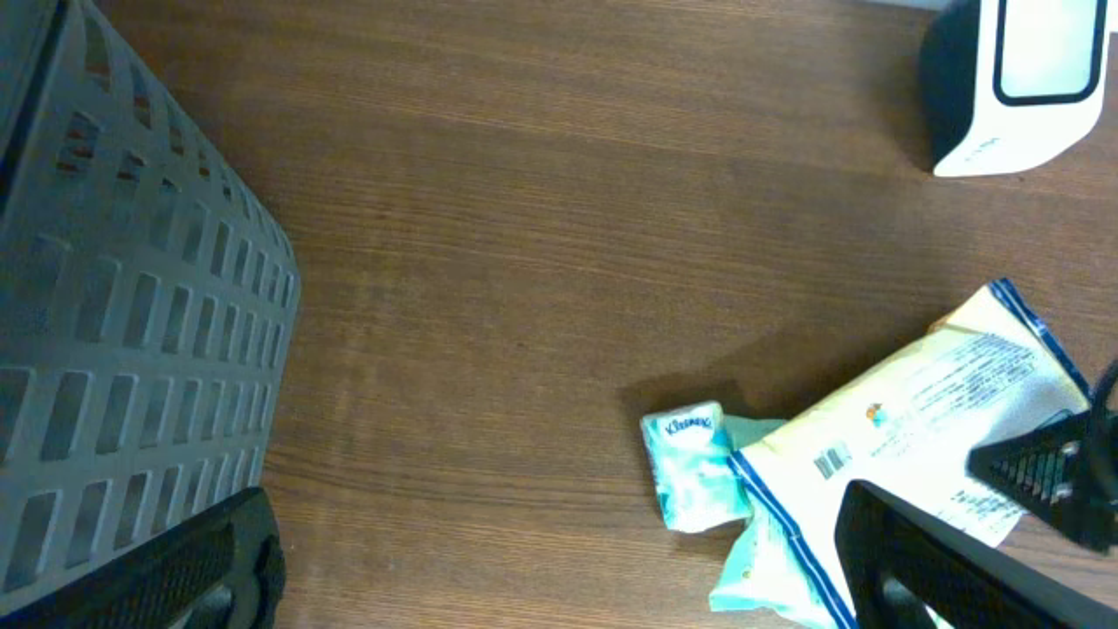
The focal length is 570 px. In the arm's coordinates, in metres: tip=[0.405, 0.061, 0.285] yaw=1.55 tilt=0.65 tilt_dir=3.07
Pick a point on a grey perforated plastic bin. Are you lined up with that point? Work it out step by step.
Grey perforated plastic bin: pixel (149, 276)
Where the gripper would land if lowered straight down: (541, 448)
Offset right in the image ≈ -0.146 m
Offset up in the image ≈ 0.067 m
Image right, in the arm's axes = (cos(yaw), sin(yaw)) = (cos(1.55), sin(1.55)) = (0.021, 1.000)
Image up, in the arm's axes = (-sin(yaw), cos(yaw)) = (-1.000, 0.021)
Move = offset right × image right + offset up × image up = -0.146 × (0.021, 1.000) + 0.067 × (-1.000, 0.021) = (-0.070, -0.145) m
Goal = tip + move = (0.405, 0.061) + (-0.070, -0.145) = (0.335, -0.084) m
Distance to move = √((-0.070)² + (-0.145)²) = 0.161 m
Lined up (within 0.02 m)? 0.161 ≥ 0.02, so no
